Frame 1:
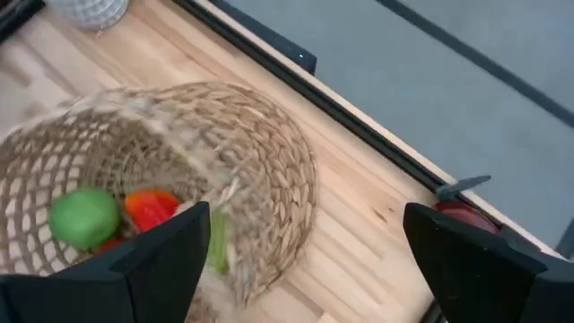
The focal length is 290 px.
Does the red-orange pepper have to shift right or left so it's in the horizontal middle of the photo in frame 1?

Right

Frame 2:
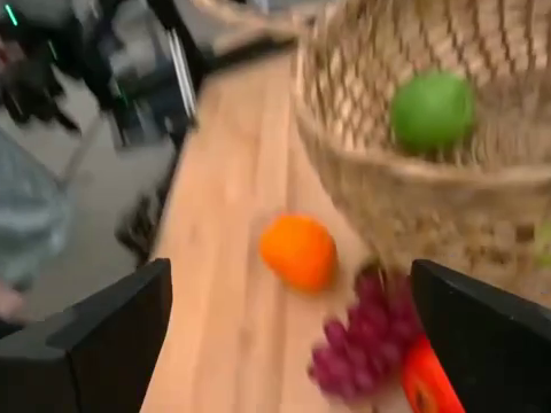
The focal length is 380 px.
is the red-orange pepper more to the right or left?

Right

